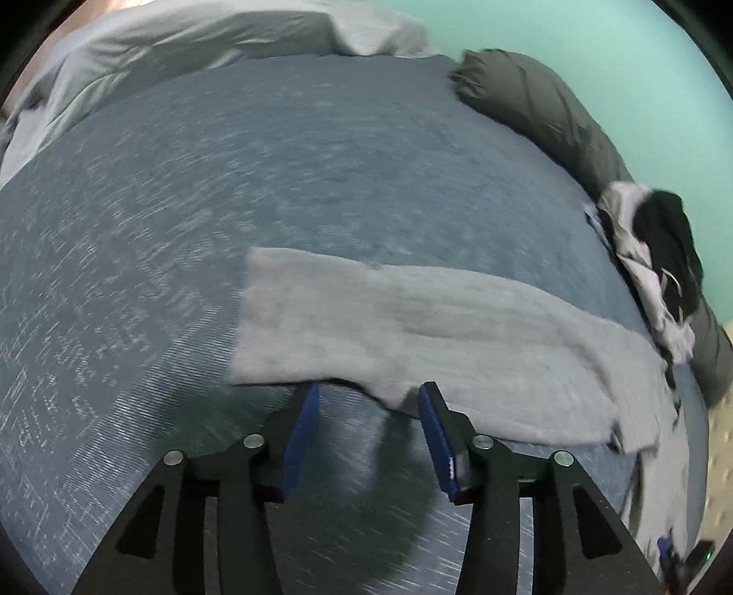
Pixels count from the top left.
further back: pixel (412, 273) or pixel (436, 143): Pixel (436, 143).
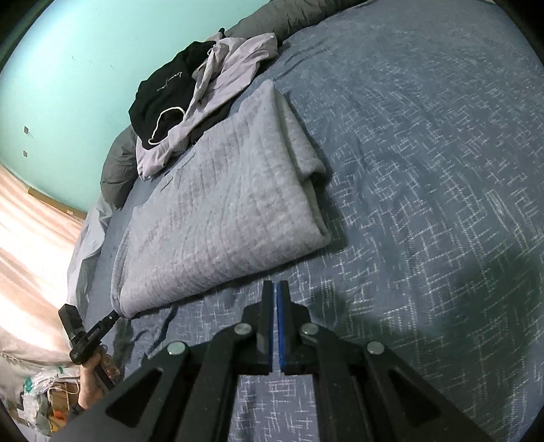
further back: pixel (359, 129) or pixel (376, 176): Pixel (359, 129).
